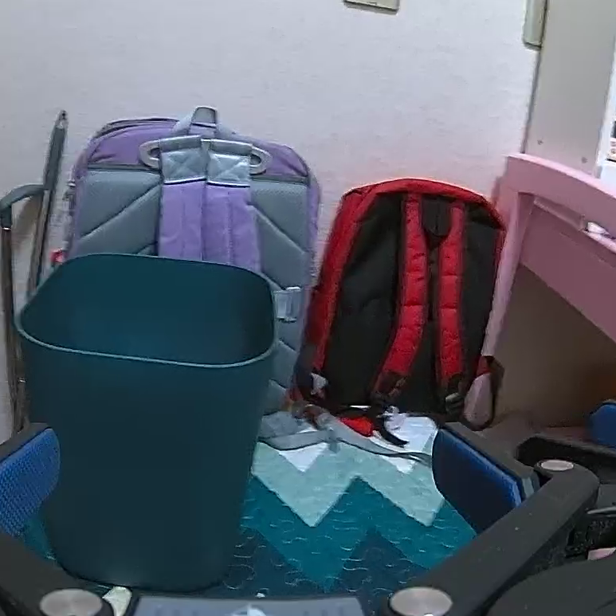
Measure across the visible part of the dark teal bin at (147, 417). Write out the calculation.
Physical span ≈ 19.8 cm
Edge pixels: (28, 411), (256, 434)
Span in pixels = √((256 − 28)² + (434 − 411)²) = 229 px
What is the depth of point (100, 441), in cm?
47.7
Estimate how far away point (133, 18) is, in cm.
79.2
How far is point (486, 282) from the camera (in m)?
0.87
